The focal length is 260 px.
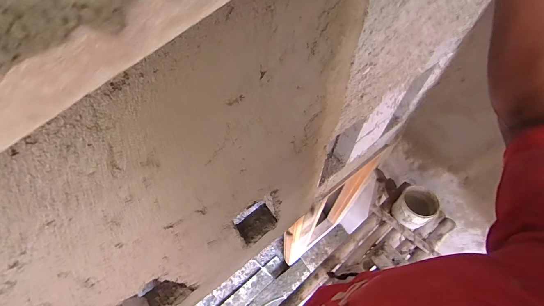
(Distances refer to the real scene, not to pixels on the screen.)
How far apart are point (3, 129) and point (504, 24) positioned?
0.45 meters

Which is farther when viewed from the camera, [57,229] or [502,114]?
[502,114]

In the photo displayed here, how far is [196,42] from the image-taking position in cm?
25.2

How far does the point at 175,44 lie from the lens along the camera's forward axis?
0.24 meters

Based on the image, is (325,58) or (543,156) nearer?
(543,156)

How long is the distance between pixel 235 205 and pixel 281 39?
1.332ft

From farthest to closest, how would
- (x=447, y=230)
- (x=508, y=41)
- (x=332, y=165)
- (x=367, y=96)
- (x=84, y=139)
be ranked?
(x=447, y=230) → (x=332, y=165) → (x=367, y=96) → (x=508, y=41) → (x=84, y=139)

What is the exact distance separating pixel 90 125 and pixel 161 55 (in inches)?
3.63

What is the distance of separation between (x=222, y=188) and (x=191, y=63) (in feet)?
0.98

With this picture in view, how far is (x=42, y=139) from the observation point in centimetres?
22.3

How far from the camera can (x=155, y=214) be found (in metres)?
0.42

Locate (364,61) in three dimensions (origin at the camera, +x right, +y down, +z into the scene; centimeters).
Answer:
(19.7, -19.4, 55.4)

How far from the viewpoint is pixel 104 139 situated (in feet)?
0.86

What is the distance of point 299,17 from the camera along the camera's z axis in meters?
0.32

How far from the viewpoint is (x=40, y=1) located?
12.5 centimetres

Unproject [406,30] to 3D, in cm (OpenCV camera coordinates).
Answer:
(29.9, -27.1, 57.8)

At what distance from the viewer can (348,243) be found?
4.902 feet

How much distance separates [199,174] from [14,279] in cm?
25.6

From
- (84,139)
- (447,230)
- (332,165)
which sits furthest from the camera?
(447,230)

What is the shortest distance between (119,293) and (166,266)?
0.336 ft

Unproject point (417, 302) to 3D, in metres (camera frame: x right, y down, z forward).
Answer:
(0.128, 0.131, 0.230)

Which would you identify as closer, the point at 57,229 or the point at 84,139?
the point at 84,139

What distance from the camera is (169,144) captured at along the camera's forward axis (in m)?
0.33
